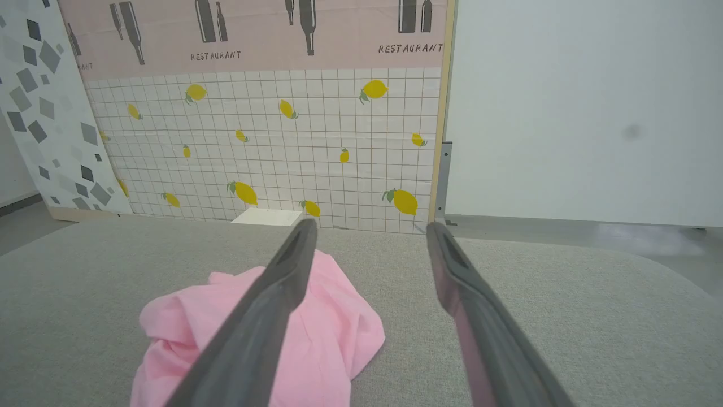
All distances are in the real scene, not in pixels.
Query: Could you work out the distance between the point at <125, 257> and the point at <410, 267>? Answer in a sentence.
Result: Going straight from the point at <125, 257> to the point at <410, 267> covers 405 mm.
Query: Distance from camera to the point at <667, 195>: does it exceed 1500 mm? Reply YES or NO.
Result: NO.
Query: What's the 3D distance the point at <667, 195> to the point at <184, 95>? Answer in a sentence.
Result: The real-world distance between the point at <667, 195> and the point at <184, 95> is approximately 1680 mm.
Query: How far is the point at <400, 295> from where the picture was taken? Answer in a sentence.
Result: The camera's distance to the point at <400, 295> comes out to 308 mm.
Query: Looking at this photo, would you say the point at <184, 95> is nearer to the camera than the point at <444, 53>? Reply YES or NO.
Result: NO.
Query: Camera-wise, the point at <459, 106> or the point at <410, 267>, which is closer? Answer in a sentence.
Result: Looking at the point at <459, 106> and the point at <410, 267>, the camera sits closer to the point at <410, 267>.
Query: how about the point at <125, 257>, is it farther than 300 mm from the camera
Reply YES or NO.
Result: YES.
